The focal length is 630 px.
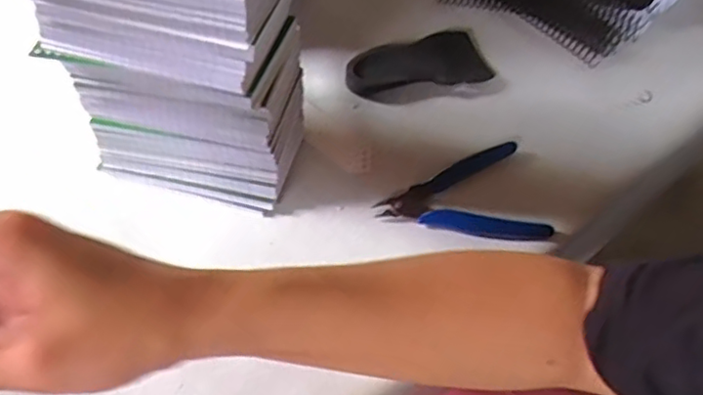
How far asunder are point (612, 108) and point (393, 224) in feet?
0.740

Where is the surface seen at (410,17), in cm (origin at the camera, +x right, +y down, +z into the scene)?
(5.5, -16.7, 58.8)

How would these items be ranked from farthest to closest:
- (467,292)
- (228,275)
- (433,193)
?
(433,193), (467,292), (228,275)

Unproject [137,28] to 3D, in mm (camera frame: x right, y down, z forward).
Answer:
(-116, -91, 343)

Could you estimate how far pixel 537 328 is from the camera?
0.984 feet

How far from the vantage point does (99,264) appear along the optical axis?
222mm

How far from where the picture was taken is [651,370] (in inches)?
10.91

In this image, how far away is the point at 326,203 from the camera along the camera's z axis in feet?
1.493

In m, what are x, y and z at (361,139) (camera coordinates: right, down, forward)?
(0.008, -0.045, 0.487)

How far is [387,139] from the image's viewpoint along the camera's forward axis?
495mm

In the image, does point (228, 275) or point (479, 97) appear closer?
point (228, 275)

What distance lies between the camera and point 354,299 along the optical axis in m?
0.265

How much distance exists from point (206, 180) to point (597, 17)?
368 mm

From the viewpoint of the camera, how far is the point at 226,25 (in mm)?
321

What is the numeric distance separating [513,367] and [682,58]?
39.4 centimetres

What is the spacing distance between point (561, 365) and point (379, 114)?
25.8 cm

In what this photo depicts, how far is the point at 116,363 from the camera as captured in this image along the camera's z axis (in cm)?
21.6

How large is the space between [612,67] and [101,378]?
0.479m

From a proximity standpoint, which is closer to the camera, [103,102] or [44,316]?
[44,316]

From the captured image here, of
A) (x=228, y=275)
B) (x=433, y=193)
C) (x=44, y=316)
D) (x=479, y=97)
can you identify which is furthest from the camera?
(x=479, y=97)

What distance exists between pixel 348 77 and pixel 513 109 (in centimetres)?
13.7

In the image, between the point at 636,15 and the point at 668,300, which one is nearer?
the point at 668,300

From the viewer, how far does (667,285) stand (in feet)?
0.894
